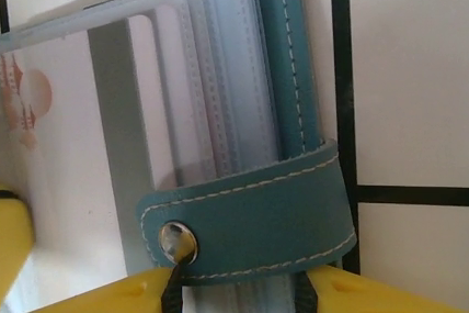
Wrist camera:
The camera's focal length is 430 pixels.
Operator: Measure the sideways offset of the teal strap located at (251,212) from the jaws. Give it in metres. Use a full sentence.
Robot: Compared with the fingertips, the teal strap located at (251,212) sits off to the side by 0.002 meters to the right.
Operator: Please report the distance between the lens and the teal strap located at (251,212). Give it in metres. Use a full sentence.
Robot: The teal strap located at (251,212) appears at a camera distance of 0.082 meters.
